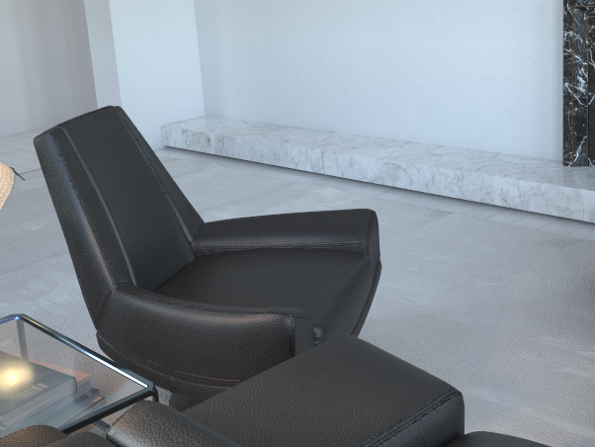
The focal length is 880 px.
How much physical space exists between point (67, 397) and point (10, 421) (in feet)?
0.40

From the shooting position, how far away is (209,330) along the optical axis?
1983mm

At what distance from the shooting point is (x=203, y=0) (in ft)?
18.8

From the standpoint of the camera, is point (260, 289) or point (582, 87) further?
point (582, 87)

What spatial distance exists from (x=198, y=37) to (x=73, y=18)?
5.30ft

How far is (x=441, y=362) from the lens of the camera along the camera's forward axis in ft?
8.57

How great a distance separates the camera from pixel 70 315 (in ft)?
10.3

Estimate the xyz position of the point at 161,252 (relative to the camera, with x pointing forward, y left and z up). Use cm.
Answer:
(247, 39, -8)

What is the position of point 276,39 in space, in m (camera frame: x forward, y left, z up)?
(5.32, 0.13, 1.13)

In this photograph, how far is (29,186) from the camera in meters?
5.06

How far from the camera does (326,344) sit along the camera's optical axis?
70.3 inches

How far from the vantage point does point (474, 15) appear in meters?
4.27

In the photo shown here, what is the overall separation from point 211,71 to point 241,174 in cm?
121

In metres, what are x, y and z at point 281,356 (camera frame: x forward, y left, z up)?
(1.94, 0.04, -0.29)

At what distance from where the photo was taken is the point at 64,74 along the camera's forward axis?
22.9 feet

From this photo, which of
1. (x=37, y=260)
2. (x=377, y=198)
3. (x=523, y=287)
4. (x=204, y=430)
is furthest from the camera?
(x=377, y=198)

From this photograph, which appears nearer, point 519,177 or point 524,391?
point 524,391

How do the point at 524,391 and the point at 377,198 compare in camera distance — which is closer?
the point at 524,391

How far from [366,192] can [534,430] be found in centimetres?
232

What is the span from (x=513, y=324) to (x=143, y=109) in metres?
3.46

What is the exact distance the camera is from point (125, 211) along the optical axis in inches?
92.9

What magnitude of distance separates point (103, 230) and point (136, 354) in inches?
13.2

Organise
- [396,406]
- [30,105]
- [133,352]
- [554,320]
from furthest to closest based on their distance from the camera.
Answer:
[30,105] → [554,320] → [133,352] → [396,406]
